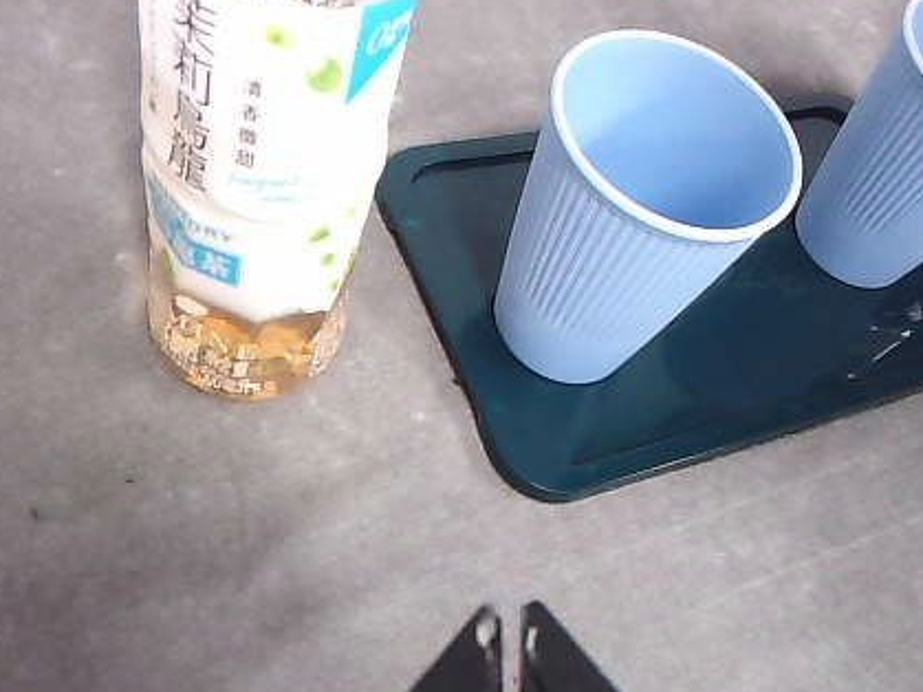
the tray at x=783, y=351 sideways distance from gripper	Right 4.5 inches.
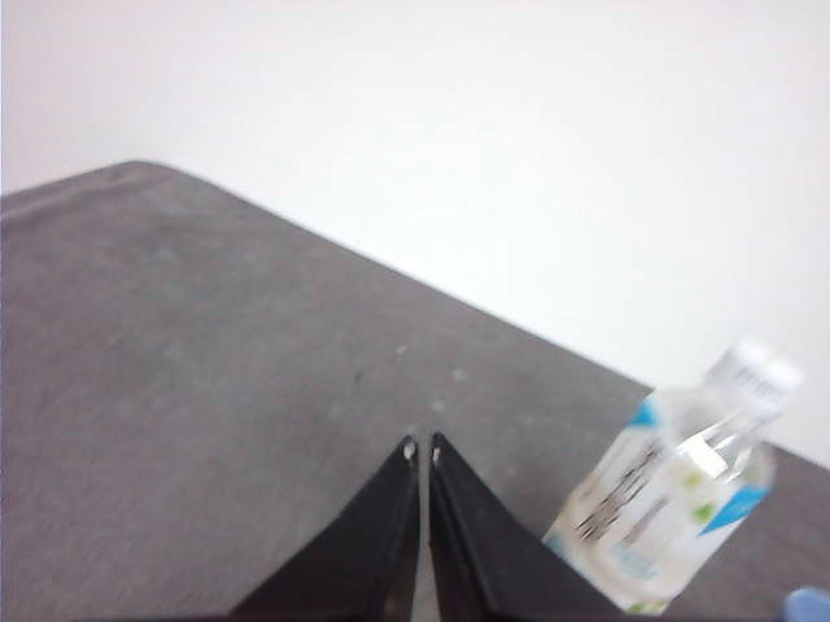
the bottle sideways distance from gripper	Right 4.3 inches.
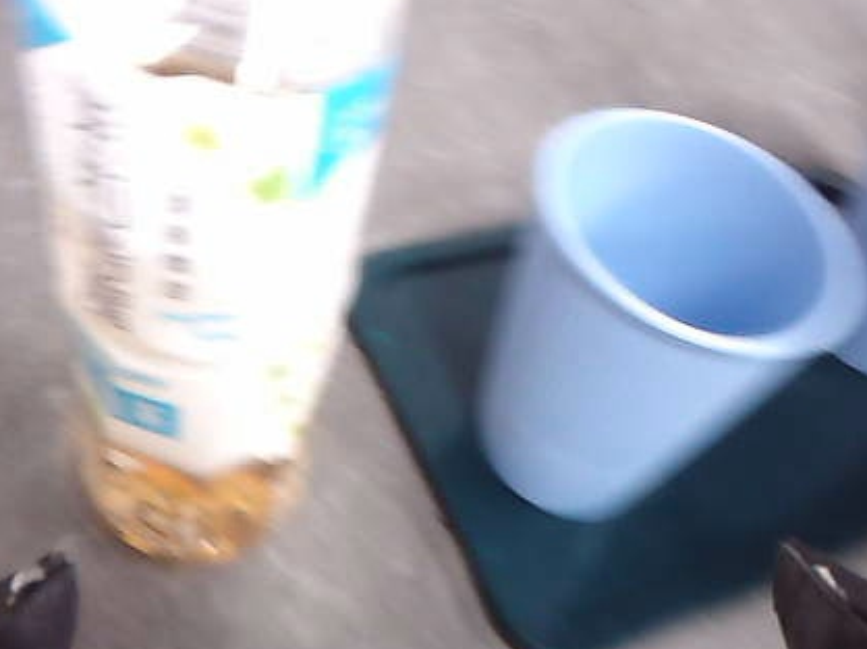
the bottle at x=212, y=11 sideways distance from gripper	Left 1.4 inches.
